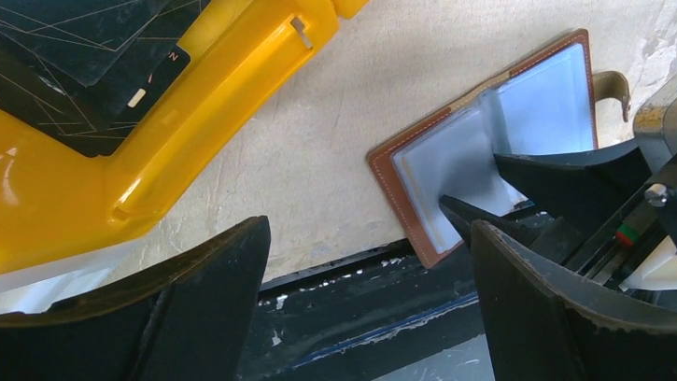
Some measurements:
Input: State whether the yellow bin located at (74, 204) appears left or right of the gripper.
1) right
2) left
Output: 2
